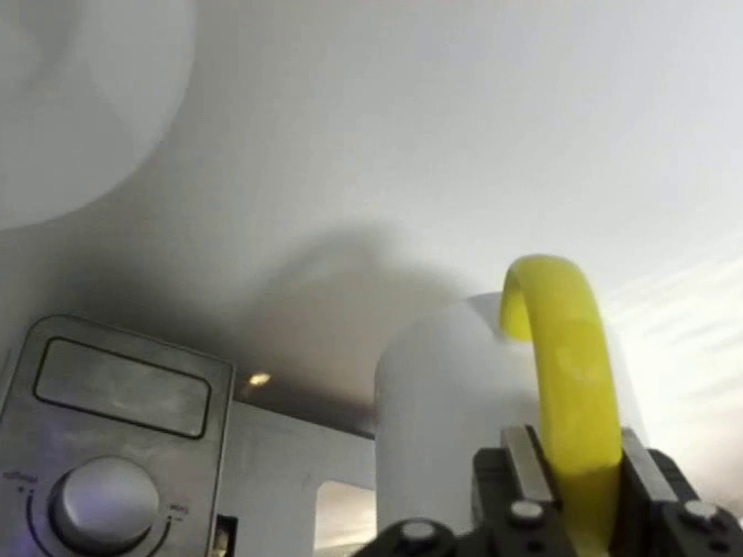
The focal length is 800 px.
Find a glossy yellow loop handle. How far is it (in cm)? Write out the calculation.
Position in the image: (551, 319)
Endpoints: (541, 418), (614, 394)
Size in pixels = √((614 - 541)² + (418 - 394)²) = 77 px
Physical size ≈ 1.5 cm
Distance = focal length × physical size / size in pixels = 800 × 1.5 / 77 = 15.6 cm
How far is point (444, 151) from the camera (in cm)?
25.6
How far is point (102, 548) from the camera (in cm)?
24.9
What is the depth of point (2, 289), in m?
0.309
